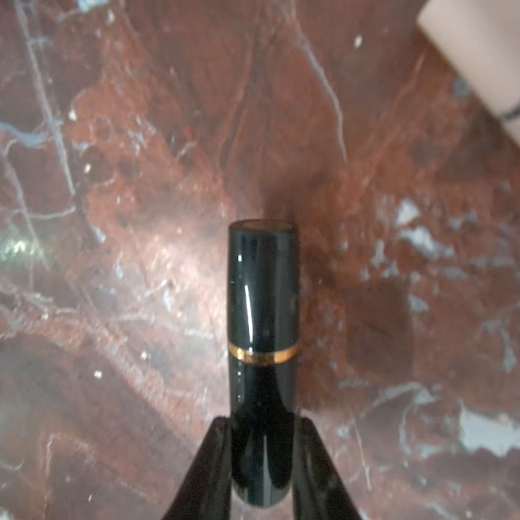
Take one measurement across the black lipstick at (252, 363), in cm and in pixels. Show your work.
True size ~ 1.8 cm
Edges: (229, 363), (296, 363)
Size in pixels = 296 - 229 = 67 px
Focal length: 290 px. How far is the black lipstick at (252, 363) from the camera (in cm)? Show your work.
Depth = focal length * true size / size in pixels = 290 * 1.8 / 67 = 7.8 cm
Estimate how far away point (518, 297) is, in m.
0.080
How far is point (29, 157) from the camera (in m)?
0.102
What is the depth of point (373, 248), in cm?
8.5
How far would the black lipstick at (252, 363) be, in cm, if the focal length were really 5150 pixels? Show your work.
Depth = focal length * true size / size in pixels = 5150 * 1.8 / 67 = 138.4 cm
